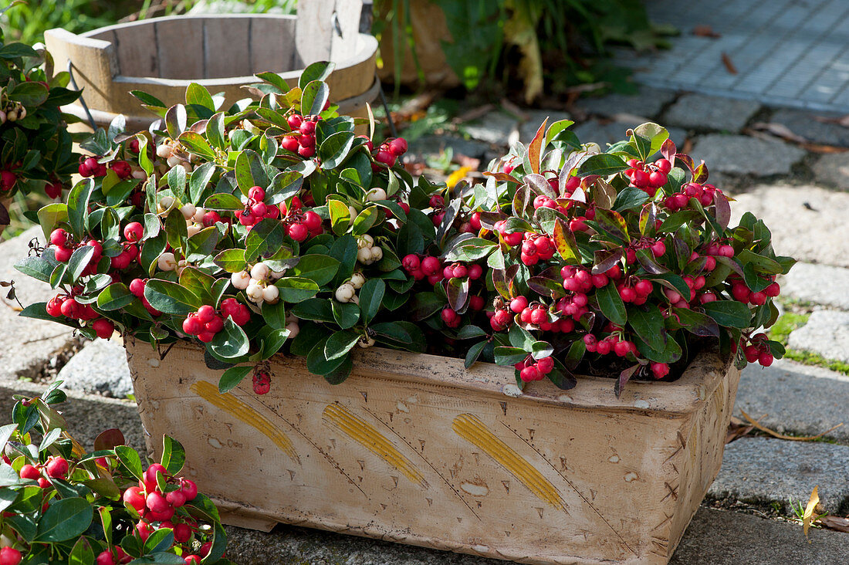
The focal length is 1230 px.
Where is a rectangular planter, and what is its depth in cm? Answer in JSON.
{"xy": [448, 453], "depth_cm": 76.8}
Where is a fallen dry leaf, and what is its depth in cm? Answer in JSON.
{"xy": [783, 435], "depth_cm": 94.4}
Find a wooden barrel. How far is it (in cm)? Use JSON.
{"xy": [214, 59], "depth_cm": 114.2}
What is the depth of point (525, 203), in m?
0.727
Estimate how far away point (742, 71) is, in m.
1.672
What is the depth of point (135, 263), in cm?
77.1
